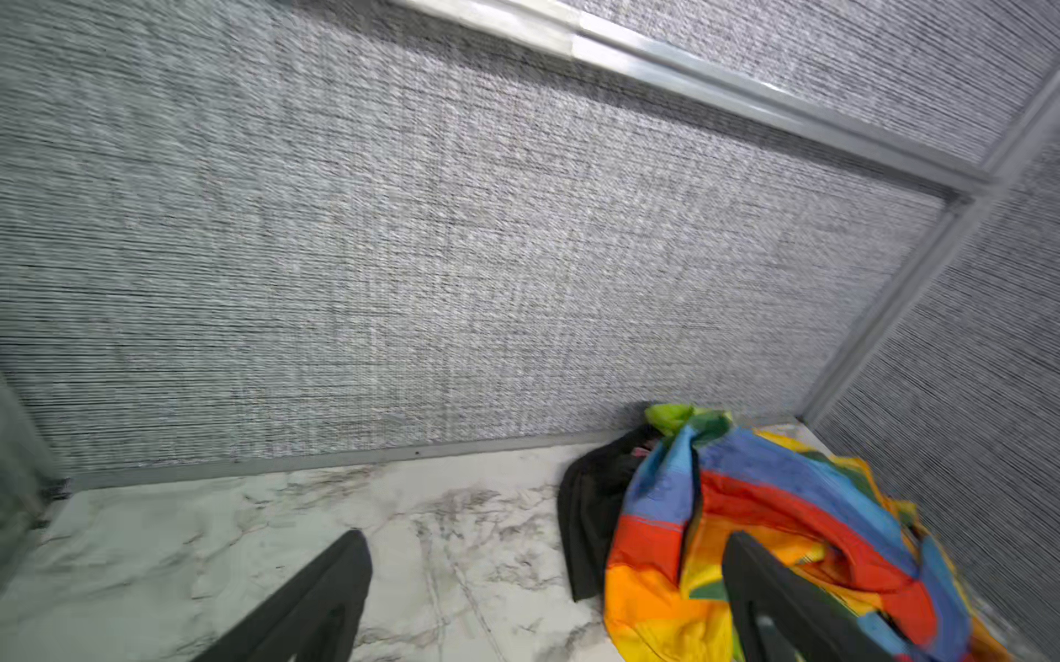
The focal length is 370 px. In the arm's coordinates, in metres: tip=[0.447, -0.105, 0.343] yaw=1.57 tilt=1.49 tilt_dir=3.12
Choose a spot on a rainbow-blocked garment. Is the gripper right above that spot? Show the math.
Rainbow-blocked garment: pixel (848, 536)
Where the gripper would land: below the image
Offset right in the image ≈ 0.335 m
Offset up in the image ≈ 0.147 m
Image right, in the arm's axes = (cos(yaw), sin(yaw)) = (cos(1.57), sin(1.57)) = (0.001, 1.000)
Image up, in the arm's axes = (-sin(yaw), cos(yaw)) = (-1.000, 0.001)
Move = offset right × image right + offset up × image up = 0.335 × (0.001, 1.000) + 0.147 × (-1.000, 0.001) = (-0.147, 0.335) m
New position = tip + move = (0.447, -0.105) + (-0.147, 0.335) = (0.300, 0.230) m
Distance to move = √((-0.147)² + 0.335²) = 0.366 m
Lined up (within 0.02 m)? 0.366 ≥ 0.02, so no
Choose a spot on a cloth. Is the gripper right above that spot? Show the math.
Cloth: pixel (598, 476)
Where the gripper would land: below the image
Offset right in the image ≈ 0.149 m
Offset up in the image ≈ 0.280 m
Image right, in the arm's axes = (cos(yaw), sin(yaw)) = (cos(1.57), sin(1.57)) = (0.001, 1.000)
Image up, in the arm's axes = (-sin(yaw), cos(yaw)) = (-1.000, 0.001)
Move = offset right × image right + offset up × image up = 0.149 × (0.001, 1.000) + 0.280 × (-1.000, 0.001) = (-0.280, 0.149) m
New position = tip + move = (0.447, -0.105) + (-0.280, 0.149) = (0.167, 0.044) m
Distance to move = √((-0.280)² + 0.149²) = 0.317 m
Lined up (within 0.02 m)? 0.317 ≥ 0.02, so no
